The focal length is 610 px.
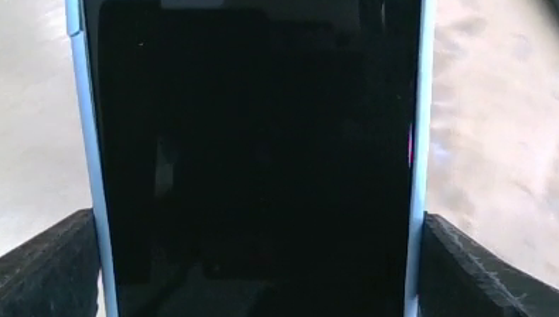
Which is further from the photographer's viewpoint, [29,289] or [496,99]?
[496,99]

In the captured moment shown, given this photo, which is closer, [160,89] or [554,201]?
[160,89]

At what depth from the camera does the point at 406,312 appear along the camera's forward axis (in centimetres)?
14.1

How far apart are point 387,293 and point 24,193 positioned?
191 millimetres

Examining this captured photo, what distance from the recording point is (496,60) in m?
0.429

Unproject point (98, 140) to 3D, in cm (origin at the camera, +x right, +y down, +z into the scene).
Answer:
(-3.7, -0.4, 12.6)

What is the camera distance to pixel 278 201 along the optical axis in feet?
0.432

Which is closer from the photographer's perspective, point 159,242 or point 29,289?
point 29,289

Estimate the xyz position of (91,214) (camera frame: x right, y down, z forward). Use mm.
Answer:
(-42, 12, 138)

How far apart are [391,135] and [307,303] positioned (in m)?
0.043

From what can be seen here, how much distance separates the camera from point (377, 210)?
13.3cm

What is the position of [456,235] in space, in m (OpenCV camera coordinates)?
(0.036, 0.015, 0.123)

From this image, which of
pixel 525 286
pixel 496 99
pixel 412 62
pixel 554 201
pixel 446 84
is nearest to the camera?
pixel 525 286

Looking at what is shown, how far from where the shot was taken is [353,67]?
0.399 feet

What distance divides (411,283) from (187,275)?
1.99 inches

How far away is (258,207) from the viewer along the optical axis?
0.433 feet

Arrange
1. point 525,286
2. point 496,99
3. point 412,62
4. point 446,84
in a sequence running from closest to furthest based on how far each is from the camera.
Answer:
point 525,286, point 412,62, point 446,84, point 496,99

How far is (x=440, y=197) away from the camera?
42.6cm

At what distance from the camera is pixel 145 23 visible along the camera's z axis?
0.117 meters

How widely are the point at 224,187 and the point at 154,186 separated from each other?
15mm

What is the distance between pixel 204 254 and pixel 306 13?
57mm

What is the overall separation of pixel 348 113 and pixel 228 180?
1.14 inches

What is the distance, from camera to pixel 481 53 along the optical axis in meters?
0.420
